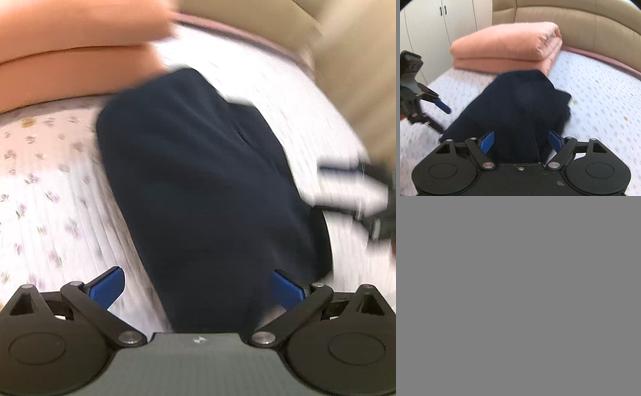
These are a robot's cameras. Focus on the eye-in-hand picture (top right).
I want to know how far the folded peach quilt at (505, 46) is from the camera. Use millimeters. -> 379 millimeters from the camera.
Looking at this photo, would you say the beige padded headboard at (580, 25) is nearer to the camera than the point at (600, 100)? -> No
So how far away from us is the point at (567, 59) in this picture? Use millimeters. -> That's 597 millimeters.
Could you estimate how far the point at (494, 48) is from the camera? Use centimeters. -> I'd estimate 40.0 centimeters.
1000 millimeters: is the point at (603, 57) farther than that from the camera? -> No
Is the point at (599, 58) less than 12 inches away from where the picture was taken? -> No
